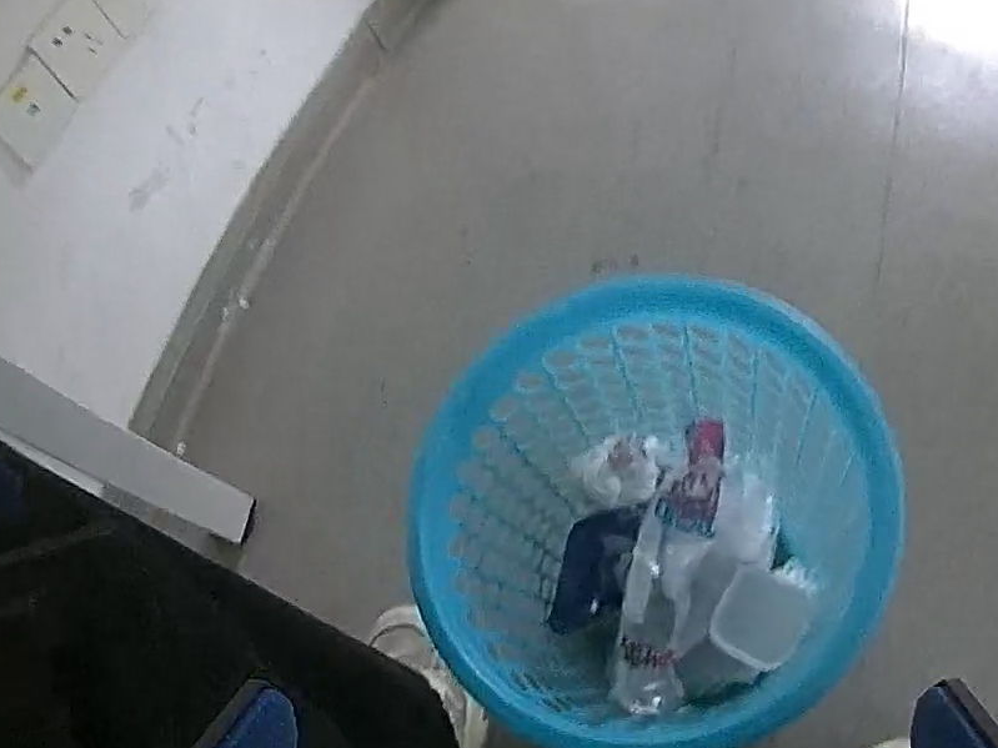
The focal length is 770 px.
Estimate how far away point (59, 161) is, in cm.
55.9
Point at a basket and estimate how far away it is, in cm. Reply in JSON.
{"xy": [625, 355], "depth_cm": 48.8}
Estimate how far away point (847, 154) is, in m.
0.75
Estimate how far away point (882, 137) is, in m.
0.75
